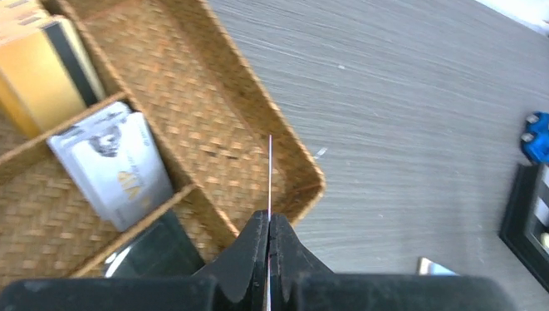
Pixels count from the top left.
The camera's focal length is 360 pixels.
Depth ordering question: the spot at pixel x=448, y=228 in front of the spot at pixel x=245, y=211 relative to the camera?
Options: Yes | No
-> No
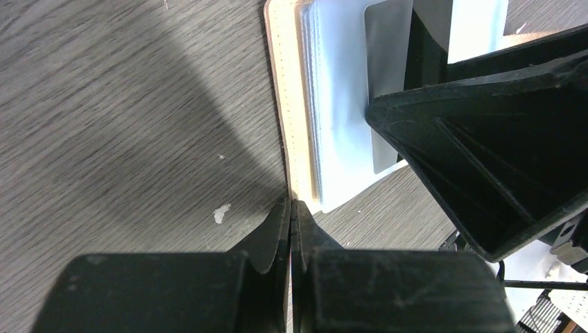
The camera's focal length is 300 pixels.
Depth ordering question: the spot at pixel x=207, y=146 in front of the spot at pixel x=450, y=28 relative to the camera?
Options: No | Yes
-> Yes
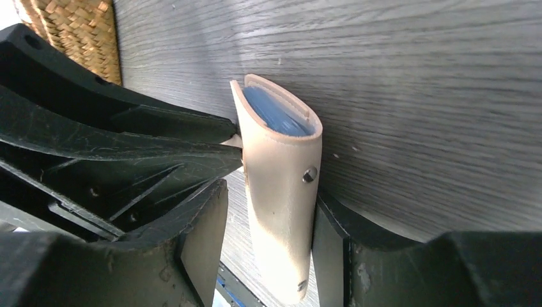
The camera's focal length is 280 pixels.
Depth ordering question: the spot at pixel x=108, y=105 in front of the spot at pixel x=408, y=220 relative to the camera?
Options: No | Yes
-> No
